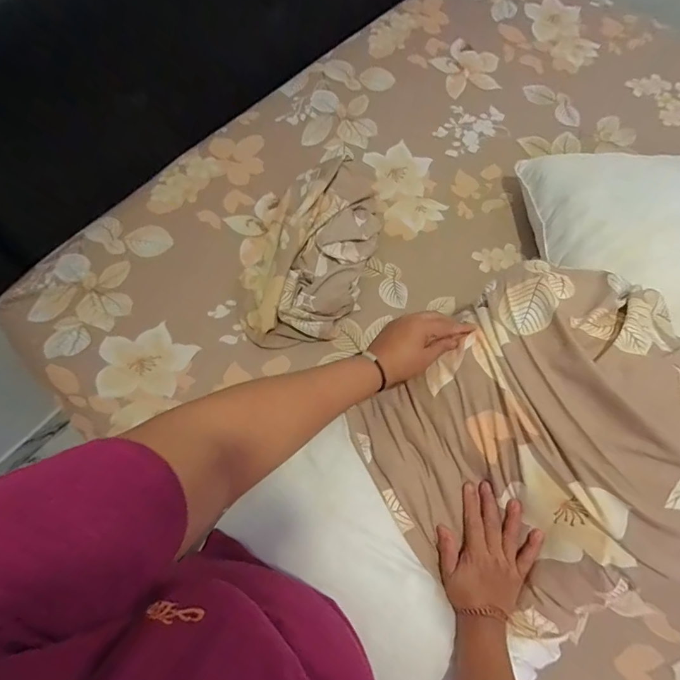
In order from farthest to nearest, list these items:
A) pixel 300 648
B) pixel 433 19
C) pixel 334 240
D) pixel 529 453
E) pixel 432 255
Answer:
pixel 433 19 > pixel 432 255 > pixel 334 240 > pixel 529 453 > pixel 300 648

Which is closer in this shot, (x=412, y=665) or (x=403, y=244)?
(x=412, y=665)

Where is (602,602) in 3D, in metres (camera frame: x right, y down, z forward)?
(0.284, 0.283, 0.427)

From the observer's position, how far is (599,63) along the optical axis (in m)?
0.93

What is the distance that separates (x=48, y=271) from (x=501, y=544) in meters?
0.88

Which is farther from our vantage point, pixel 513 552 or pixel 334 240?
pixel 334 240

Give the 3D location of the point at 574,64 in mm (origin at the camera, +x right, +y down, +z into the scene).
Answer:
(559, -656, 935)

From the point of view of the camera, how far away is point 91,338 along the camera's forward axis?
0.72 metres

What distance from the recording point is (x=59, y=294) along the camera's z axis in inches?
29.86

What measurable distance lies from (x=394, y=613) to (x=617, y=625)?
1.157ft

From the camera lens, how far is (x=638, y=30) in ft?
3.20

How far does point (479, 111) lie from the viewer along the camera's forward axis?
2.902 ft

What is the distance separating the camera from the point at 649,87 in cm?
89.5

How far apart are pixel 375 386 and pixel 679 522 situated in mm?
324

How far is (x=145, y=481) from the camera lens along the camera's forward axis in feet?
0.79

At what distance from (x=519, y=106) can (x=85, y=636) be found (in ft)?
3.58

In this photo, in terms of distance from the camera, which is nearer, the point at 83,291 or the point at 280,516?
the point at 280,516

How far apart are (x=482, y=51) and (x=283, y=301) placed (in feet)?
2.67

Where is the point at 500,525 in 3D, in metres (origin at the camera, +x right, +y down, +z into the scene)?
(0.188, 0.217, 0.467)

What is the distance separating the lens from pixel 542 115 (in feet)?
2.89

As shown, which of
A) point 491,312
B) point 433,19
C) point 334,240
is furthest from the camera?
point 433,19

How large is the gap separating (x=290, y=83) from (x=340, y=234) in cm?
48.1

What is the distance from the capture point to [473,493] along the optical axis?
0.48 meters
